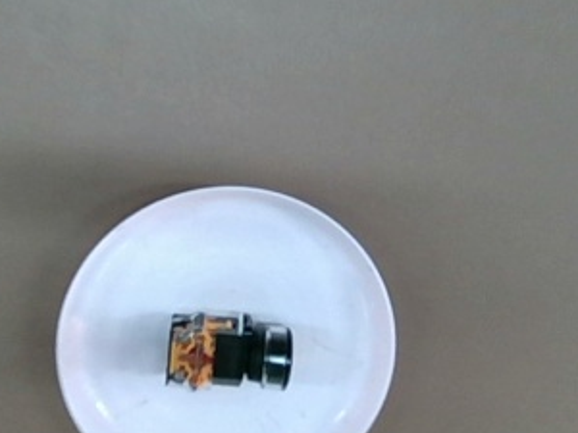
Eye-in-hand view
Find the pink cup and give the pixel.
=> I can't answer that: there isn't a pink cup in the photo.
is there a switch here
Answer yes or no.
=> Yes.
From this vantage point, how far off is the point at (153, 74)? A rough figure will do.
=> ~15 in.
